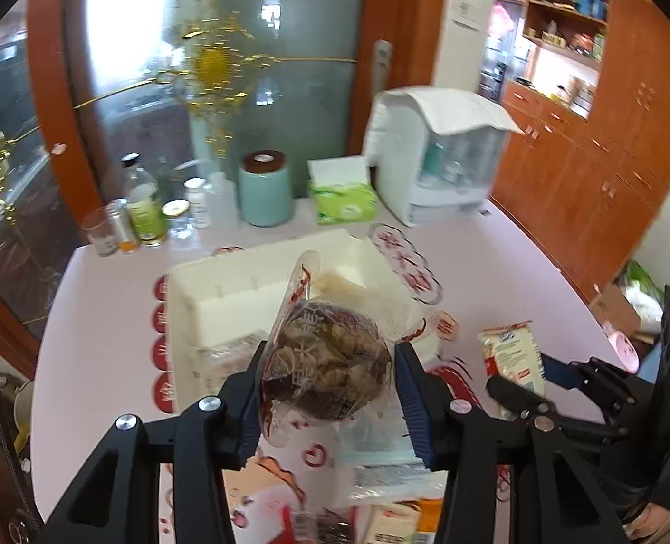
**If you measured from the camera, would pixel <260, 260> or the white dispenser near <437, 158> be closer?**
Pixel <260, 260>, by the look of it.

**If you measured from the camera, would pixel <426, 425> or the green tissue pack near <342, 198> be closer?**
Pixel <426, 425>, by the look of it.

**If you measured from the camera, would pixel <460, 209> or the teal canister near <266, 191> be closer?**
The teal canister near <266, 191>, by the look of it.

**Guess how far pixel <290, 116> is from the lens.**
56.2 cm.

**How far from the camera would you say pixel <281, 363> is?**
I'd estimate 11.1 cm.

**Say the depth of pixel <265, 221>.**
58.1 cm, roughly.

